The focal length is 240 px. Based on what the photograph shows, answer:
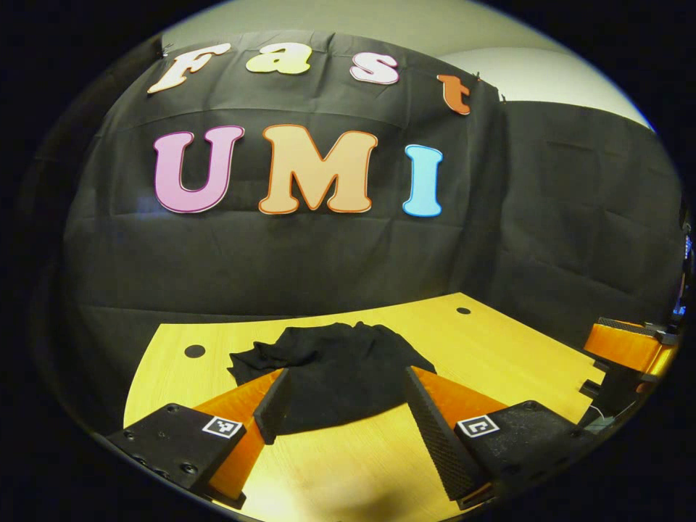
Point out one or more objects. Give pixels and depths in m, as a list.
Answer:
- yellow wooden table (516,355): 0.397 m
- black garment (335,373): 0.381 m

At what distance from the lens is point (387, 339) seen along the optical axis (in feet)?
1.623

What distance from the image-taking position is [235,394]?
0.311 ft

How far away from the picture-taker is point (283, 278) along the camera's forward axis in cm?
64.5

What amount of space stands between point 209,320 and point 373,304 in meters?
0.534

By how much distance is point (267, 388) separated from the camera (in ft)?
0.355

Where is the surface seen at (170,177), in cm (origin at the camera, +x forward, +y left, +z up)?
(46.6, 50.8, 27.1)

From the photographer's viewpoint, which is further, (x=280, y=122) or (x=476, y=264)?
(x=476, y=264)

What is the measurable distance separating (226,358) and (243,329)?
0.414 ft

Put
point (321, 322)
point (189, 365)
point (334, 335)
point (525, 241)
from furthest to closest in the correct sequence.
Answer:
point (525, 241), point (321, 322), point (334, 335), point (189, 365)

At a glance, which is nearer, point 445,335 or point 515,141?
point 445,335

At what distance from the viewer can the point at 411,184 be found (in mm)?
682

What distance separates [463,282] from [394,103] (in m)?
0.779

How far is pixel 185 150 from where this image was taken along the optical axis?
459mm

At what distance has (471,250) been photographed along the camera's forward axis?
76.2 centimetres

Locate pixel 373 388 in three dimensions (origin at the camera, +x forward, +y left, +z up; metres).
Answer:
(0.336, -0.043, -0.247)

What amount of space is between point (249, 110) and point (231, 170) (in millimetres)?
223

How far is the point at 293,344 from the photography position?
455 millimetres
